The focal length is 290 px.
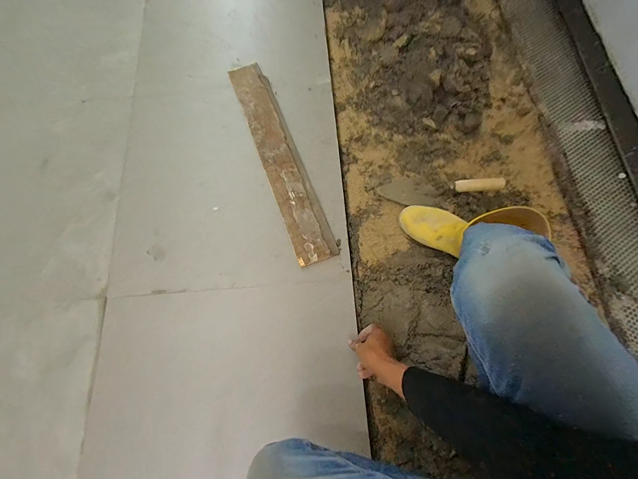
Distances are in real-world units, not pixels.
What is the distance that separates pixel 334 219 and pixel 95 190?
0.658 meters

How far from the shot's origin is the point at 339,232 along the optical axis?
2.406ft

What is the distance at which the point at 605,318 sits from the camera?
0.680 metres

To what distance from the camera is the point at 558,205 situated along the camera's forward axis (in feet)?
2.496

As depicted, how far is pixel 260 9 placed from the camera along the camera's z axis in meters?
0.960

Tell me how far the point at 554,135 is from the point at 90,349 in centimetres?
132.9

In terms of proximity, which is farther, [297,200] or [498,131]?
[498,131]

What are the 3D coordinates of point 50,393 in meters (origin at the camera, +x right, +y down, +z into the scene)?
(-0.590, 0.339, 0.634)

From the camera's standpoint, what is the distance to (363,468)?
419 millimetres

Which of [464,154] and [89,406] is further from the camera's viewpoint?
[464,154]

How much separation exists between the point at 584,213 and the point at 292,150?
2.567 ft

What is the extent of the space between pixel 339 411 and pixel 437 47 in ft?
3.241

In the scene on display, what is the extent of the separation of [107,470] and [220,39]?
45.99 inches

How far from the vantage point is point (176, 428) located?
610mm

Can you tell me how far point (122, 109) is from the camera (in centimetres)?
86.6

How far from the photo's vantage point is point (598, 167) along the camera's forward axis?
30.86 inches

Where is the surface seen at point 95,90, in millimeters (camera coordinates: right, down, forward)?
(-689, -459, 889)

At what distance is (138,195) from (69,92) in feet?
1.437

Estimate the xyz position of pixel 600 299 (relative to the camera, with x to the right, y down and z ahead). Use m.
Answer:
(0.668, 0.143, 0.684)

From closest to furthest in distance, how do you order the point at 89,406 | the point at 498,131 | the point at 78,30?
the point at 89,406
the point at 498,131
the point at 78,30

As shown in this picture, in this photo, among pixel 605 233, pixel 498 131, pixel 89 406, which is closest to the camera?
pixel 89 406

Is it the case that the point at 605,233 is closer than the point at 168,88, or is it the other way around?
the point at 605,233

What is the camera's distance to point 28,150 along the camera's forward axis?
820 mm
